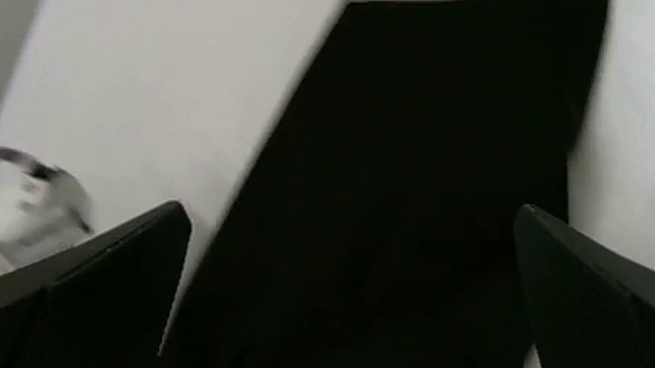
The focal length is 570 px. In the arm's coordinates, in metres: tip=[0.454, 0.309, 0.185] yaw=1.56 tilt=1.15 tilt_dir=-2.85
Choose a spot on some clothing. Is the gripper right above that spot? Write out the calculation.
Clothing: at (430, 233)
Where the gripper would land: (543, 235)
Gap right in the picture ~ -0.063 m
Gap up in the picture ~ 0.002 m
Picture right, in the arm's axes = (cos(yaw), sin(yaw)) = (cos(1.56), sin(1.56)) = (0.011, 1.000)
Picture up, in the arm's axes = (-sin(yaw), cos(yaw)) = (-1.000, 0.011)
Move = gap right * picture right + gap up * picture up = -0.063 * (0.011, 1.000) + 0.002 * (-1.000, 0.011) = (-0.003, -0.063) m
New position = tip + move = (0.454, 0.309) + (-0.003, -0.063) = (0.451, 0.246) m
Distance to move = sqrt((-0.003)**2 + (-0.063)**2) = 0.063 m
Lined up (within 0.02 m)? 0.063 >= 0.02, so no
